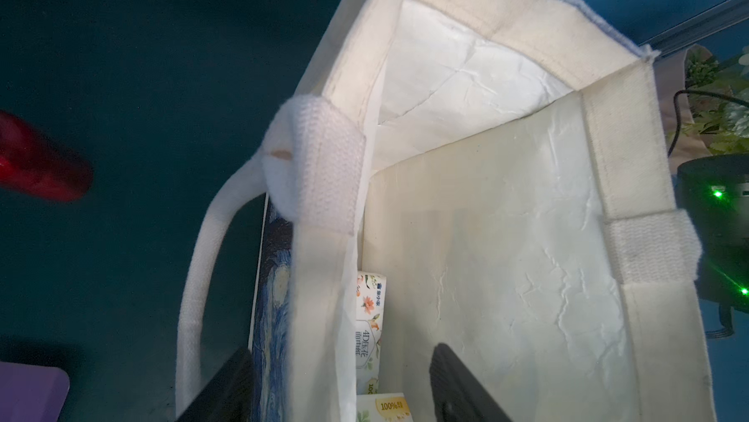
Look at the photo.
jaw tips to the canvas bag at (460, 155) forward along the gripper's pointing direction: 17.2 cm
left or right from the jaws to the canvas bag: right
